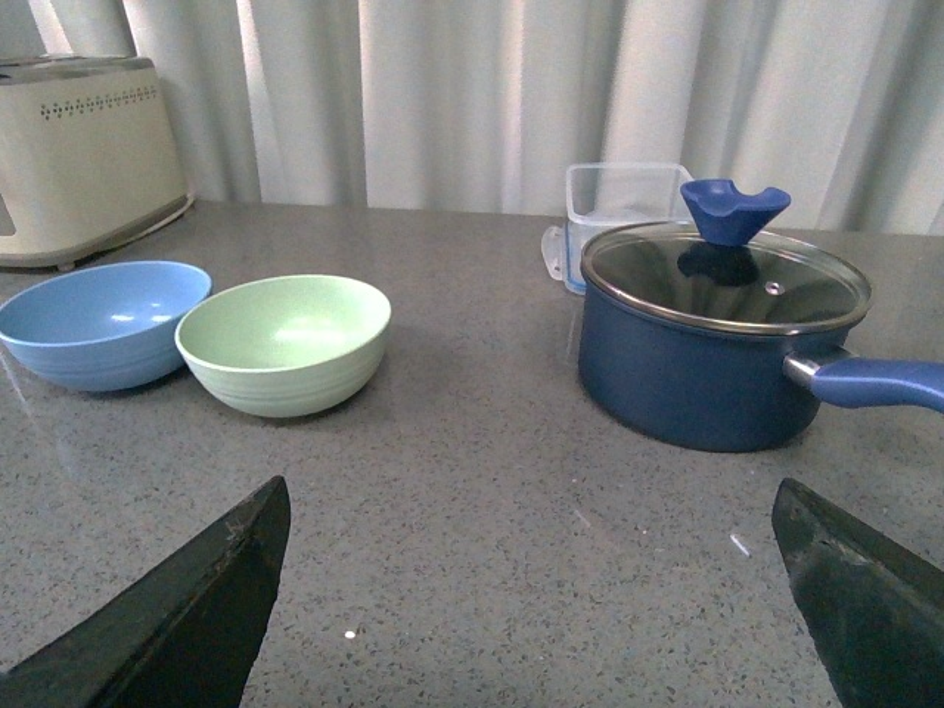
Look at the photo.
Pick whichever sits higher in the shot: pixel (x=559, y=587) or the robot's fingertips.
the robot's fingertips
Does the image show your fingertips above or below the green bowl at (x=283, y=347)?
below
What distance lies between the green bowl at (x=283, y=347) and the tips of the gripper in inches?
14.7
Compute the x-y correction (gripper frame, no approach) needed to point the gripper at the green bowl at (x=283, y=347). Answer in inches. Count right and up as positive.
(-5.9, -5.6)
